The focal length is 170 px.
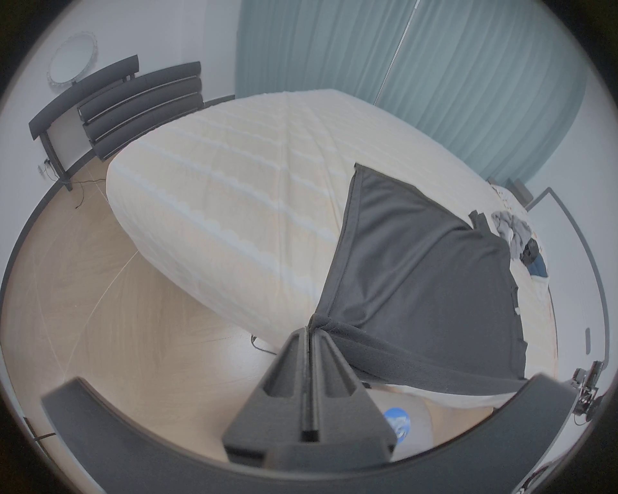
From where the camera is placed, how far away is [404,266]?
21.7 cm

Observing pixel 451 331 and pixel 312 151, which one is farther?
pixel 312 151

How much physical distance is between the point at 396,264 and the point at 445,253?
0.141 m

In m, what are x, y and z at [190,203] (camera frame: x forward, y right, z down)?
(0.198, -0.163, -0.060)

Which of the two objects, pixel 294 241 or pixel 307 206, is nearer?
pixel 294 241

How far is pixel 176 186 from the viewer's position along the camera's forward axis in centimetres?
20.5

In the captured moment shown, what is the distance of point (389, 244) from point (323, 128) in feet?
1.243

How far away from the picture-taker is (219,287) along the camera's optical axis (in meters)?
0.190

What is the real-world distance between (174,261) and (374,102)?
5.783 ft

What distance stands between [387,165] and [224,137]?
390mm

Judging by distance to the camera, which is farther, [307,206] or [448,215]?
[448,215]

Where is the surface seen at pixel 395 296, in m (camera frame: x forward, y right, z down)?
(0.193, 0.110, 0.062)

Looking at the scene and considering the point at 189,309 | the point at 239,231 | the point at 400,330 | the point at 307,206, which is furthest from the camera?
the point at 189,309

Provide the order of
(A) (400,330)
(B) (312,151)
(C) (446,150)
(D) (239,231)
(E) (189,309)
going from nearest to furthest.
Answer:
1. (A) (400,330)
2. (D) (239,231)
3. (B) (312,151)
4. (E) (189,309)
5. (C) (446,150)

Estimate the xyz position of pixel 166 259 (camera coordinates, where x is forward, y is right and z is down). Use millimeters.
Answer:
(237, -248, 23)

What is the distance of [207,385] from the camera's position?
38.0 cm

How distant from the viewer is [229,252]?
18.3 cm

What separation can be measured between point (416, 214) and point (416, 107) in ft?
4.855

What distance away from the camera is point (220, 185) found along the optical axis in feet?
0.729

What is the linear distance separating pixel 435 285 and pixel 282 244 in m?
0.235

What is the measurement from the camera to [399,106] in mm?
1046

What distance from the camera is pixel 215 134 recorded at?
293mm

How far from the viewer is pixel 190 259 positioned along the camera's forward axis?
0.617 ft
